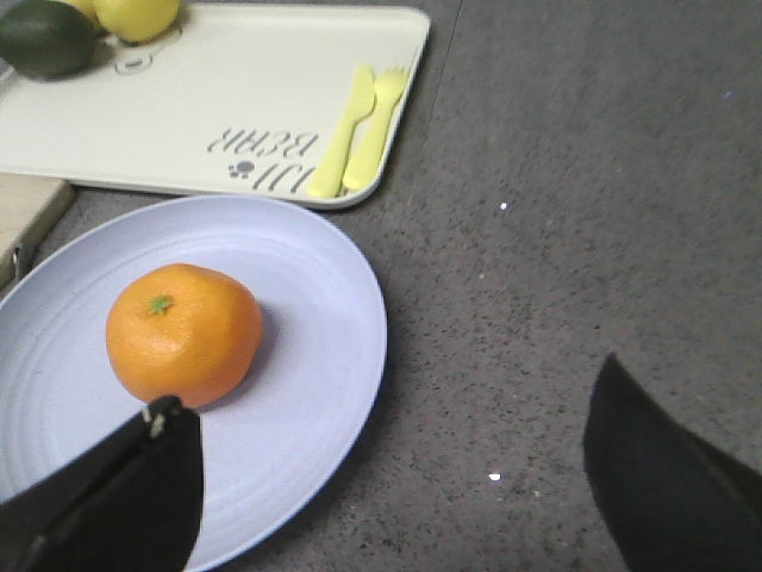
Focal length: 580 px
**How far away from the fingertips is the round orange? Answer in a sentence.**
I estimate 184 mm.

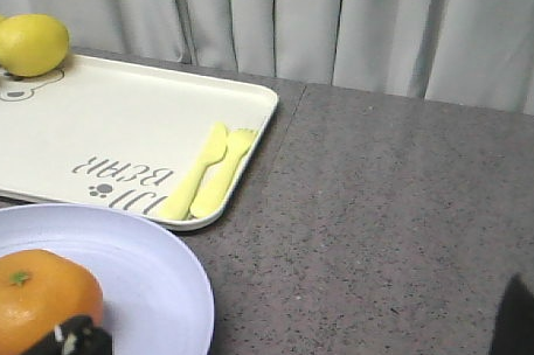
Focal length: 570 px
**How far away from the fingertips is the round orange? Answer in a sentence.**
I estimate 241 mm.

